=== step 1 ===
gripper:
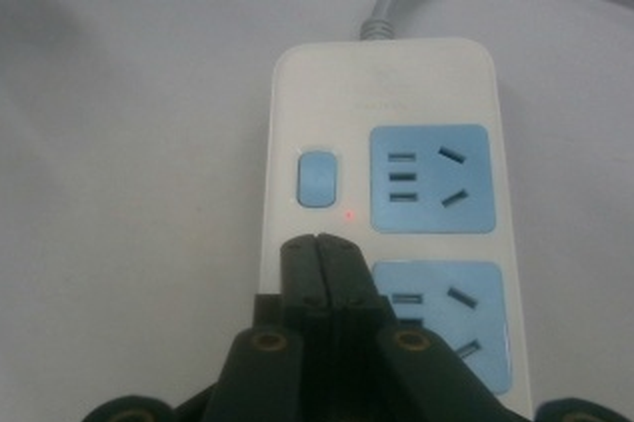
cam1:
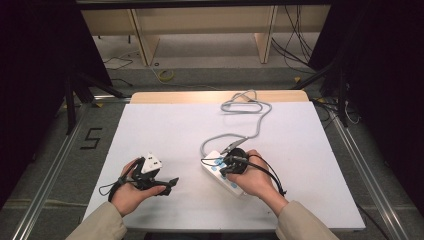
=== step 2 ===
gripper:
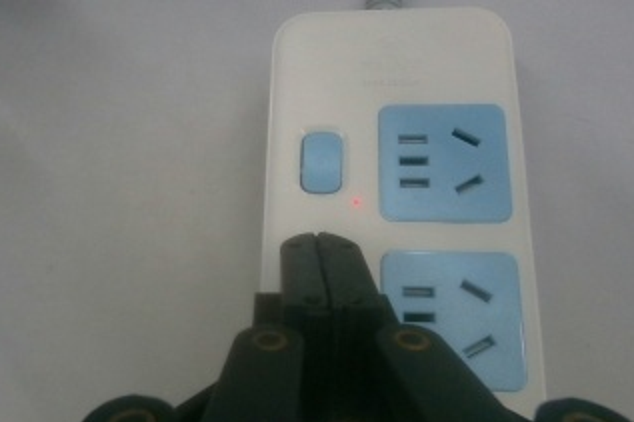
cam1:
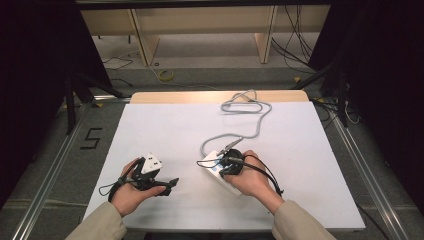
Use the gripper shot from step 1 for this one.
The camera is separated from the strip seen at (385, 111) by 13.2 cm.
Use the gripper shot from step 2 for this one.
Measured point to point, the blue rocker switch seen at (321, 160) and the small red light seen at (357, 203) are 1.5 cm apart.
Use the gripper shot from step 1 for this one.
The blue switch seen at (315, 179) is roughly 1.1 cm across.
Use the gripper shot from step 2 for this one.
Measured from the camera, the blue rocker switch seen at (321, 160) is 12.0 cm away.
